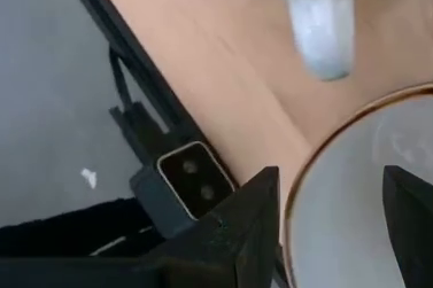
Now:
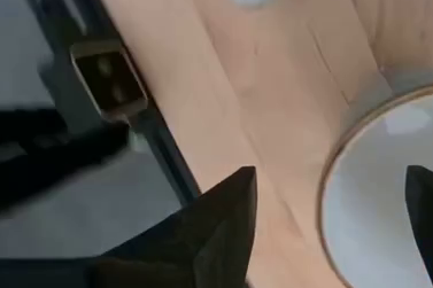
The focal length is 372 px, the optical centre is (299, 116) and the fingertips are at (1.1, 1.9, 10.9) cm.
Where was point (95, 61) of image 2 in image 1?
[179, 162]
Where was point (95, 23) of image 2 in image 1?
[174, 120]
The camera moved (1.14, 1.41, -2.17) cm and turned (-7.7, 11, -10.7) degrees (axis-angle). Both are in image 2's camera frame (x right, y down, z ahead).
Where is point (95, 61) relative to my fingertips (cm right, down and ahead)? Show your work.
Match in image 1: (179, 162)
Lens distortion: small
Without the rotation = (179, 162) rotated by (7.7, -11, 10.7) degrees = (92, 82)
Shift in y = 82 - 61 = 21 px
Pixels from centre = 82 - 116 = -34 px
Depth = (focal length * move down - pixels from centre * move ahead) / shift = (372 * 1.41 - (-34) * (-2.17)) / 21 = (524.52 - 73.78) / 21 = 450.74 / 21 = 21.5 cm
Right of the camera = (x - centre x) * depth / focal length = (95 - 299) * 21.5 / 372 = -11.8 cm
Down from the camera = (y - centre y) * depth / focal length = (61 - 116) * 21.5 / 372 = -3.2 cm
Offset = (right, down, depth) - fingertips = (-11.8, -3.2, 21.5) - (1.1, 1.9, 10.9) = (-12.9, -5.1, 10.6) cm
Between the fingers? no
